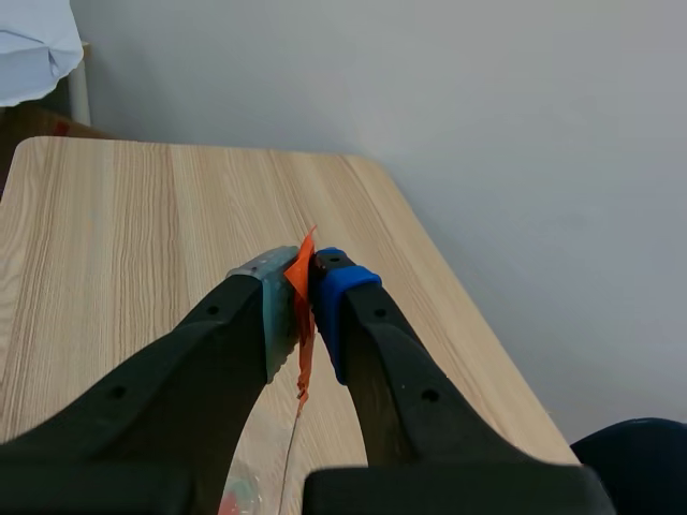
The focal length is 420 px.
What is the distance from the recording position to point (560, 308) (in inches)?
37.49

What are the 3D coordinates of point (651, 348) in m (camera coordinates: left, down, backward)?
(-0.693, 0.214, -0.954)

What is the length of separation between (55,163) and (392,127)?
0.55 meters

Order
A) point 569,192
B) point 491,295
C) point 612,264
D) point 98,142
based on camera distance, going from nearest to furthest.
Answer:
1. point 98,142
2. point 569,192
3. point 612,264
4. point 491,295

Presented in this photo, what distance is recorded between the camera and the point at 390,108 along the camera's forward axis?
2.553 feet

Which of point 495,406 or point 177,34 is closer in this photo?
point 495,406

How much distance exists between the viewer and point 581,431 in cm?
119.7

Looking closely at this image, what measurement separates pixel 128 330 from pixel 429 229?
0.64m

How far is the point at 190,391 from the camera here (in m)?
0.07

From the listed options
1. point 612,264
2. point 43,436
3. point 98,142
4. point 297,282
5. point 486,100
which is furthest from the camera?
point 612,264

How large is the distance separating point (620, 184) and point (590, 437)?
0.46 meters

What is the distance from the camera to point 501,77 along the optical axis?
697 mm

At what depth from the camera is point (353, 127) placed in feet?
2.68

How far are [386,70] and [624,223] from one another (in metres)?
0.53

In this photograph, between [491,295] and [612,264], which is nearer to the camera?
[612,264]

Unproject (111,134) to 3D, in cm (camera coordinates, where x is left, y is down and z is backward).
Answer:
(55.0, -27.8, -95.9)

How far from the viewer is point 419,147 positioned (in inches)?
31.87

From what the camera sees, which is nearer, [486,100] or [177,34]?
[486,100]

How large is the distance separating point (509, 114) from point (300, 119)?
1.289 feet

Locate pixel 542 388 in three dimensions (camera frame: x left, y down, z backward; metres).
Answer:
(-0.523, 0.363, -1.131)

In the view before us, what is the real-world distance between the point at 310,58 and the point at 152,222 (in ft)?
1.37

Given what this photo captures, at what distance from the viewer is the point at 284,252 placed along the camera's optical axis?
0.405 feet

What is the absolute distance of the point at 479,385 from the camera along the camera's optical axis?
52.3 centimetres
